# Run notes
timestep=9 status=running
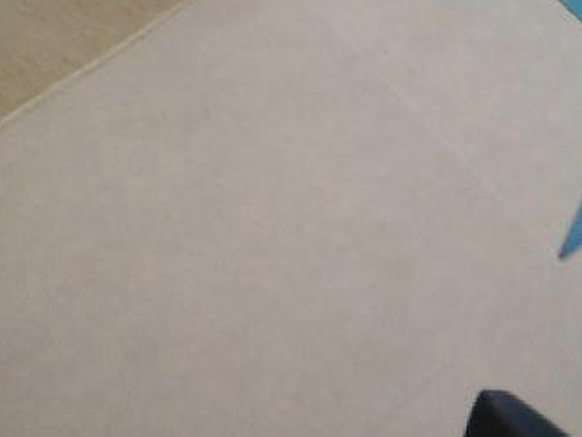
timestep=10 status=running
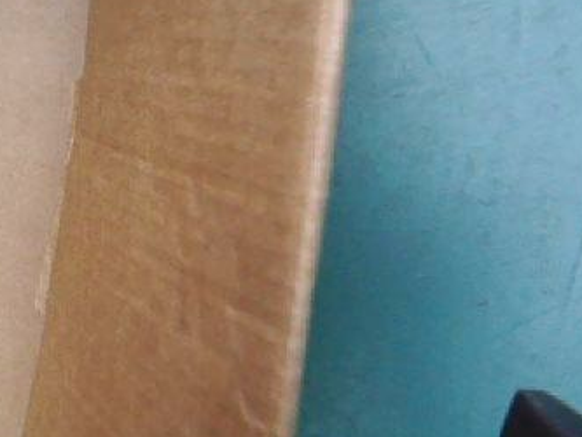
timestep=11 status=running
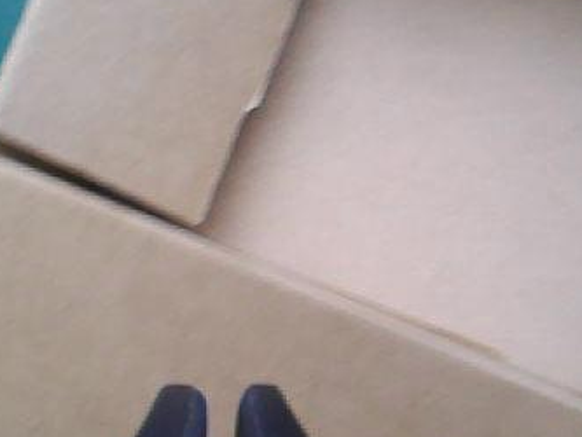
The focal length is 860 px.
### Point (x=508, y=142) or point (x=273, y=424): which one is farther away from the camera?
Point (x=508, y=142)

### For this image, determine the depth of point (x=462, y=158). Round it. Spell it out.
Forty centimetres

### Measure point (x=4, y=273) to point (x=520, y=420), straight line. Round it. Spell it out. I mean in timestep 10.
Sixteen centimetres

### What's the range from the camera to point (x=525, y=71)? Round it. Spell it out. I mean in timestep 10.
Twenty-two centimetres

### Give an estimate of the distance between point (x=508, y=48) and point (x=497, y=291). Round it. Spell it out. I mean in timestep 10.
Six centimetres

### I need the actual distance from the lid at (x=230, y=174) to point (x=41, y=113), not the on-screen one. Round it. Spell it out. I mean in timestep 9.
Nine centimetres

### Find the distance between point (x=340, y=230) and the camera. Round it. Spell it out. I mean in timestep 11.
Forty centimetres

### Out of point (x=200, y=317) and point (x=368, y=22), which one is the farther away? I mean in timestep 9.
Point (x=368, y=22)

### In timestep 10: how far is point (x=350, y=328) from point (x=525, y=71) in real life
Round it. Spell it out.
Eight centimetres

